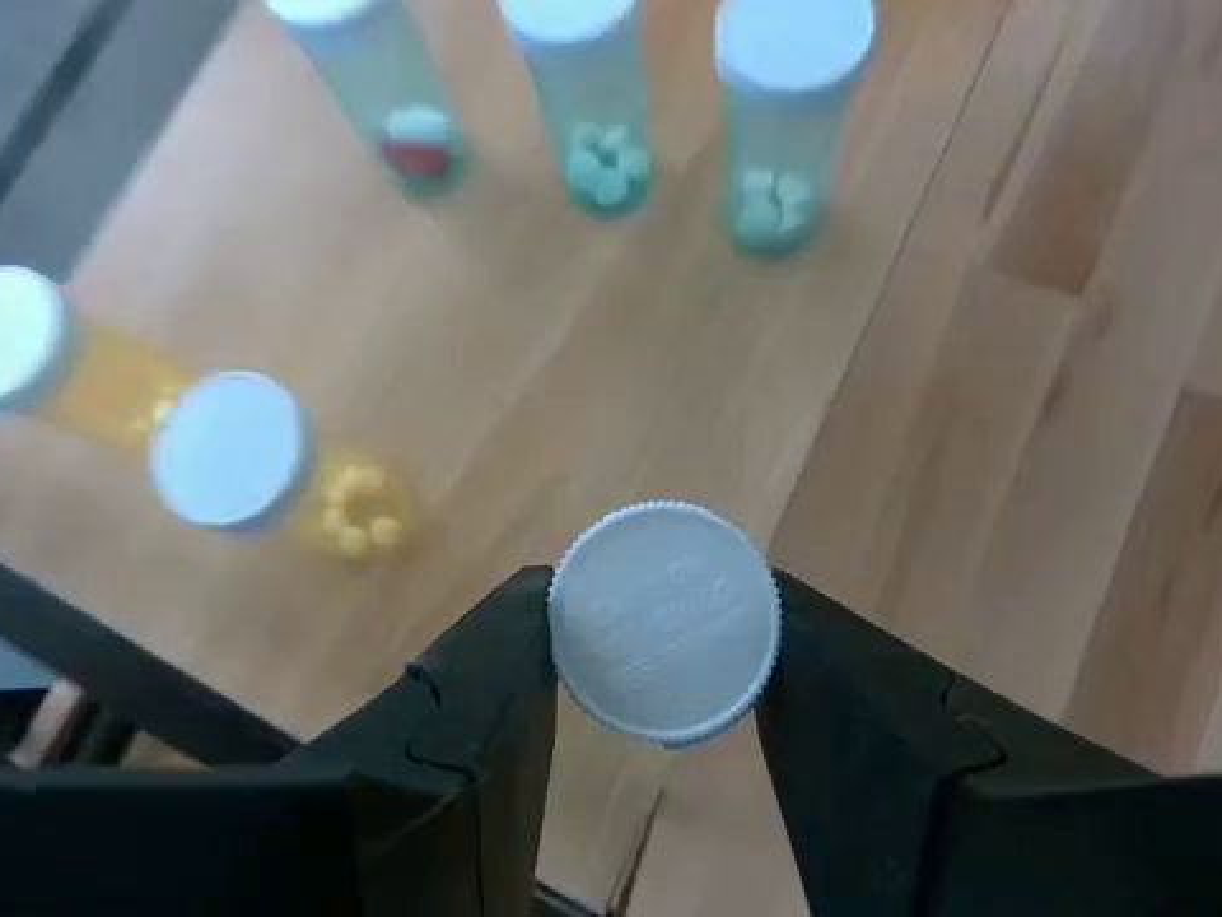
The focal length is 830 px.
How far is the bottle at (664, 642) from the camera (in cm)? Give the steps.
Physical span ≈ 2.7 cm
Edge pixels: (664, 500), (664, 747)
Apparent span = 747 − 500 = 247 px
Depth = focal length × physical span ÷ apparent span = 830 × 2.7 ÷ 247 = 9.1 cm
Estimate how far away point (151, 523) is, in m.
0.198
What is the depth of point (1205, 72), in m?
0.342
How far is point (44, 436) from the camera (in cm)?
20.8
